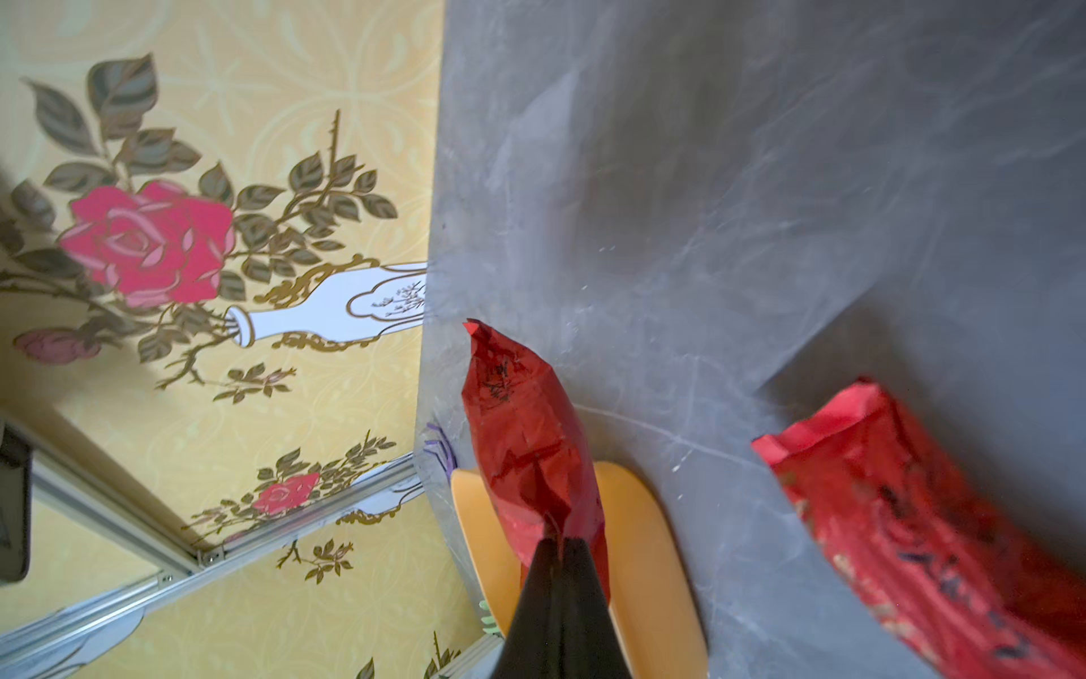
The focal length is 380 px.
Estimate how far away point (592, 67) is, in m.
0.20
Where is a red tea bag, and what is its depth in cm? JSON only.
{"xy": [959, 585], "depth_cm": 10.3}
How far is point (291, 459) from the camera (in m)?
0.66
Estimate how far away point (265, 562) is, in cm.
74.5
